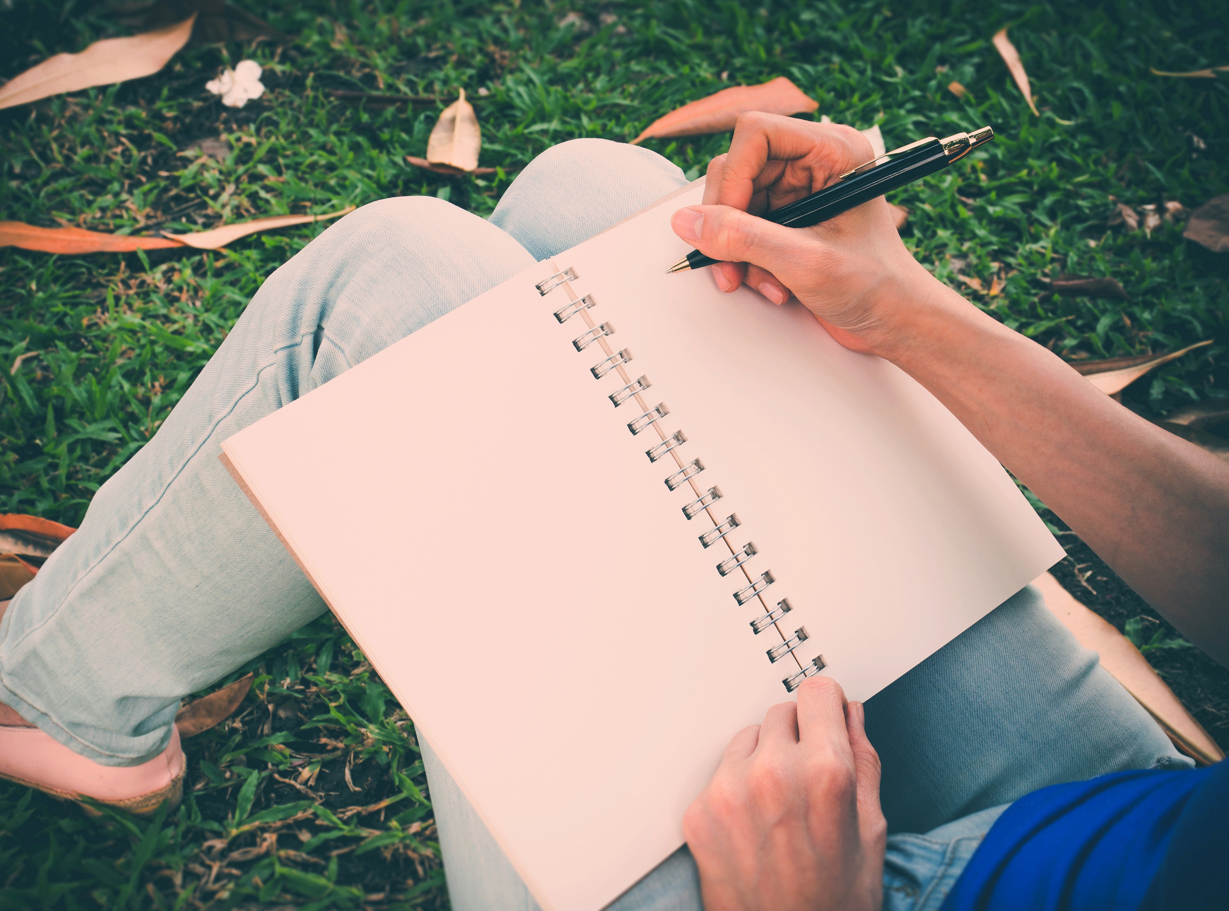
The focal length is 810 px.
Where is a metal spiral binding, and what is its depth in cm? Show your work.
Pixel: (682, 474)
Opposite edges: (553, 274), (808, 676)
Apparent size = √((808 - 553)² + (676 - 274)²) = 476 px
Real size ≈ 17.2 cm
Depth = focal length × real size / apparent size = 810 × 17.2 / 476 = 29.3 cm
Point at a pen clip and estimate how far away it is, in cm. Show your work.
Pixel: (885, 157)
Opposite edges: (837, 178), (933, 137)
Apparent size = √((933 - 837)² + (178 - 137)²) = 104 px
Real size ≈ 3.9 cm
Depth = focal length × real size / apparent size = 810 × 3.9 / 104 = 30.4 cm
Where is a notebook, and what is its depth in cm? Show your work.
Pixel: (628, 536)
Opposite edges: (296, 555), (1034, 518)
Apparent size = √((1034 - 296)² + (555 - 518)²) = 739 px
Real size ≈ 25.9 cm
Depth = focal length × real size / apparent size = 810 × 25.9 / 739 = 28.4 cm
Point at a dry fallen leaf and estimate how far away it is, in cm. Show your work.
Pixel: (248, 227)
Opposite edges: (167, 237), (354, 208)
Apparent size = √((354 - 167)² + (237 - 208)²) = 189 px
Real size ≈ 11.2 cm
Depth = focal length × real size / apparent size = 810 × 11.2 / 189 = 48.0 cm
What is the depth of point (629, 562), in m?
0.28
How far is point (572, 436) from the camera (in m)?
0.29
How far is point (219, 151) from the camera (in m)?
0.51
